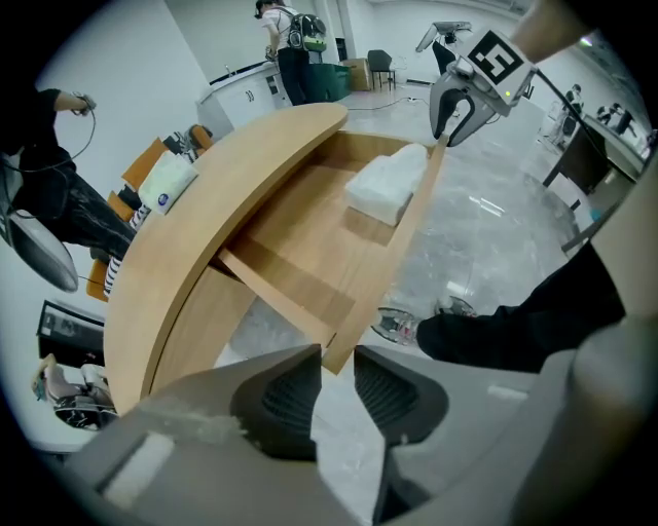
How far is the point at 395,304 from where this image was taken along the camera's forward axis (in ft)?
1.623

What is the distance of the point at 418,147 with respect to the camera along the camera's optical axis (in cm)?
18.0

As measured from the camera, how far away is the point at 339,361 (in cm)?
9.7

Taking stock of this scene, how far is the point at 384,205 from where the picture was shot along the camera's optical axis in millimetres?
186

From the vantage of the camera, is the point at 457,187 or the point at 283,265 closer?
the point at 283,265

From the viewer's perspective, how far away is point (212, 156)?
0.306 m

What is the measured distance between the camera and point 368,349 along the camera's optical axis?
0.289 ft

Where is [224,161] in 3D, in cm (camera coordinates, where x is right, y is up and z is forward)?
(-23.0, 22.4, 25.2)

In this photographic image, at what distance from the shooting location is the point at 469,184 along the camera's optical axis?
2.174 ft

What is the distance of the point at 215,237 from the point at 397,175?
0.794 ft

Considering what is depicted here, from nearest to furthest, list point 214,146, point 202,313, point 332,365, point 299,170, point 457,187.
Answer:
point 332,365 < point 202,313 < point 299,170 < point 214,146 < point 457,187

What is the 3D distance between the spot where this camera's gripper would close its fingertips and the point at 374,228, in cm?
13.7

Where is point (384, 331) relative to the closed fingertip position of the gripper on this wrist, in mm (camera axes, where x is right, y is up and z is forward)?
(148, -144, 334)

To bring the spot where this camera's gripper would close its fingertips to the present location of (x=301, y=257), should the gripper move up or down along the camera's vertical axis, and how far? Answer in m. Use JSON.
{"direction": "up", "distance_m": 0.066}

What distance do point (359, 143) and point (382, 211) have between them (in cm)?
19.0

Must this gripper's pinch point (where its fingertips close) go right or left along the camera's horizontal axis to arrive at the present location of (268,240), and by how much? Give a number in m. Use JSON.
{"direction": "left", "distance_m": 0.102}

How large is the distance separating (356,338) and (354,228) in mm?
137

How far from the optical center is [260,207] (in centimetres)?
27.3

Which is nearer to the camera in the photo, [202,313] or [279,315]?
[202,313]

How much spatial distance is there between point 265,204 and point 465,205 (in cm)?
87.9

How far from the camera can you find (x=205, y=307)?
0.170m

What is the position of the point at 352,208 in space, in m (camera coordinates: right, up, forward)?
(0.027, 0.084, 0.210)

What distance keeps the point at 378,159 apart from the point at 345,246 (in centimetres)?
14.7

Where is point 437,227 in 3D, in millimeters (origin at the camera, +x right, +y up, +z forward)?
(448, 171, 584)

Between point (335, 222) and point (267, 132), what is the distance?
11.82 inches

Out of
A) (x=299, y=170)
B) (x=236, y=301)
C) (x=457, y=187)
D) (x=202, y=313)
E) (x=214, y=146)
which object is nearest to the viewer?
(x=202, y=313)

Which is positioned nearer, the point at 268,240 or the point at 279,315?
the point at 268,240
